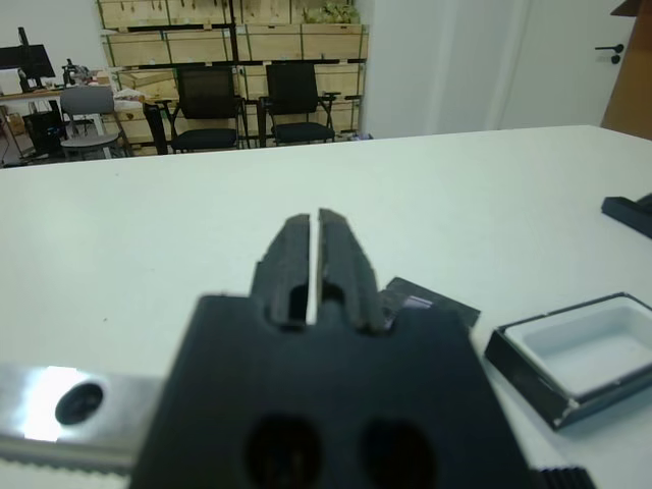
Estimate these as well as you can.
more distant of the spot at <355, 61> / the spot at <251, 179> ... the spot at <355, 61>
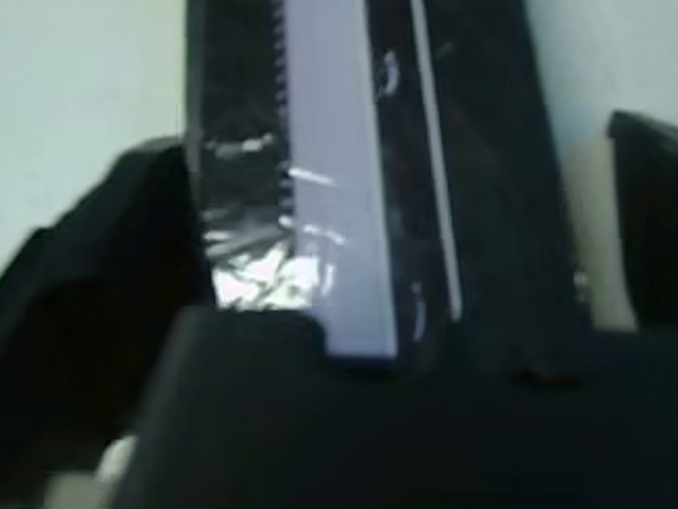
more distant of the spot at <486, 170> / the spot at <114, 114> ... the spot at <114, 114>
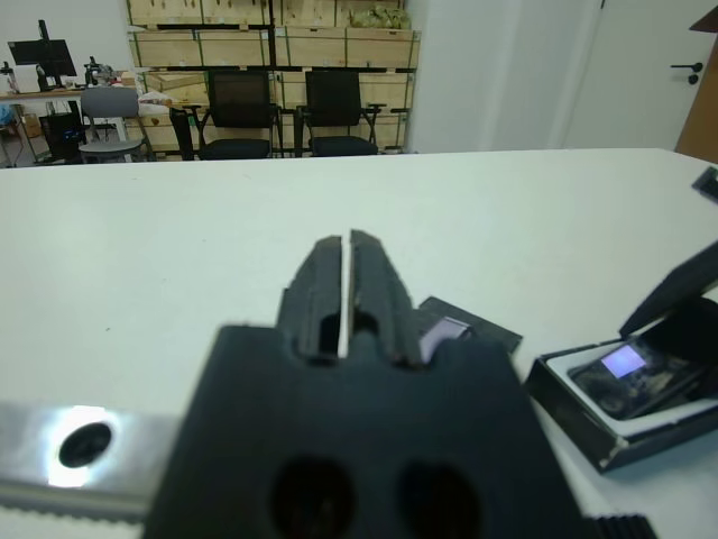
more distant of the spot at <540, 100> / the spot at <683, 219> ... the spot at <540, 100>
